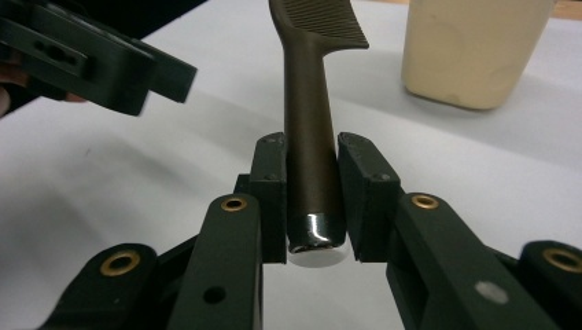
**Question:** Is the comb near x=310, y=147 further back in the scene than the point at x=302, y=26?
A) No
B) Yes
**Answer:** A

**Question:** Could you tell me how far apart the comb near x=310, y=147 and the point at x=302, y=26 really are?
A) 259mm
B) 88mm
C) 151mm
D) 442mm
**Answer:** B

**Question:** Which one is more distant from the lens: the point at x=41, y=153 or the point at x=277, y=179?
A) the point at x=277, y=179
B) the point at x=41, y=153
**Answer:** B

